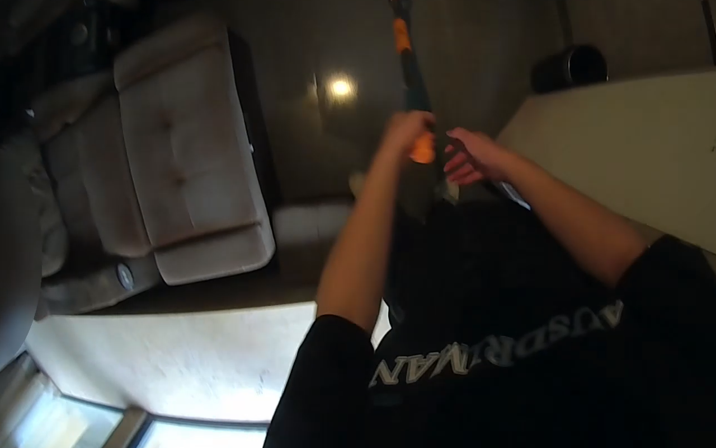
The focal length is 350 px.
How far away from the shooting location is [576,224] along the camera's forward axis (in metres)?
0.350

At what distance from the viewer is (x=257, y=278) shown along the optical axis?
1.214 meters

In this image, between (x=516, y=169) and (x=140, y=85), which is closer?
(x=516, y=169)

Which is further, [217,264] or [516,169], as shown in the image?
[217,264]

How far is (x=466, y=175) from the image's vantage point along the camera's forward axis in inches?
22.93

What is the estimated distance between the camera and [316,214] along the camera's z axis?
4.006ft

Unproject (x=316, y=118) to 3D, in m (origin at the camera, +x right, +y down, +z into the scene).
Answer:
(-0.186, -0.452, 1.439)

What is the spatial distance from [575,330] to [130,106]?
4.423 ft

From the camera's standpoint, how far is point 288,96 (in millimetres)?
1388

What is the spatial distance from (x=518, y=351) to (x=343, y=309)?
0.714 feet

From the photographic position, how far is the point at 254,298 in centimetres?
125.2

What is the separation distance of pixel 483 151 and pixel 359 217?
21.7cm

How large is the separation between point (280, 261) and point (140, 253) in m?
0.553

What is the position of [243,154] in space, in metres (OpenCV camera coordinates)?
(-0.372, -0.217, 1.054)

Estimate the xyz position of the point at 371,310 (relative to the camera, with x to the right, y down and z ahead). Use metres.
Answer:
(0.017, 0.111, 0.436)

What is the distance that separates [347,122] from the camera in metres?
1.541

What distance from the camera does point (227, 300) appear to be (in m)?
1.196

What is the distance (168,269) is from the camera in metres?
1.122

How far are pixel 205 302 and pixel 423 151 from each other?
3.349ft

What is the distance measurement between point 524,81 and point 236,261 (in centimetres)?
136.5
